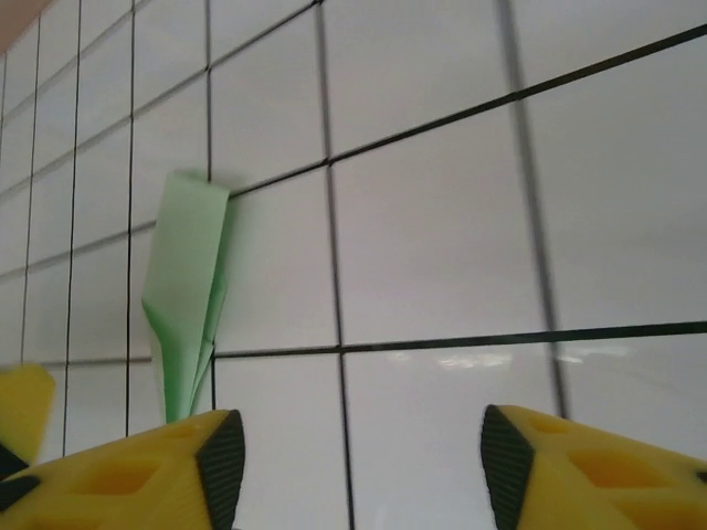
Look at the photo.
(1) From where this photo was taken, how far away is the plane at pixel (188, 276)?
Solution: About 0.296 m from the camera.
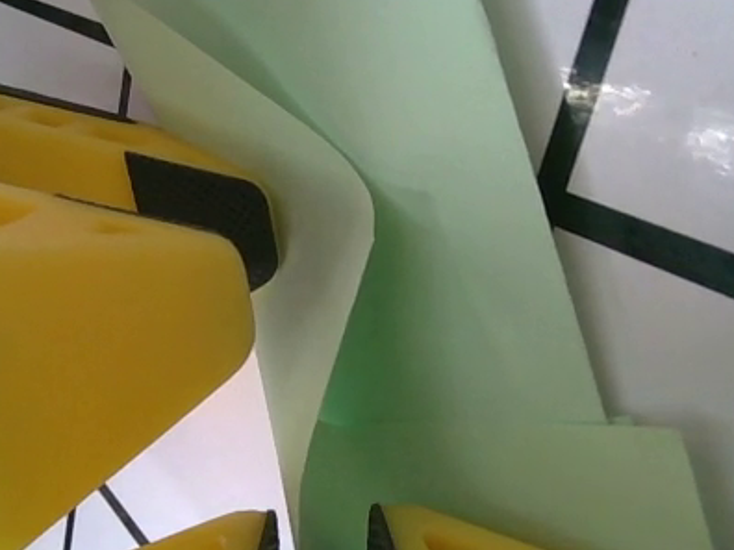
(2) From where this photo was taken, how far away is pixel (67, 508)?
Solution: About 0.070 m from the camera.
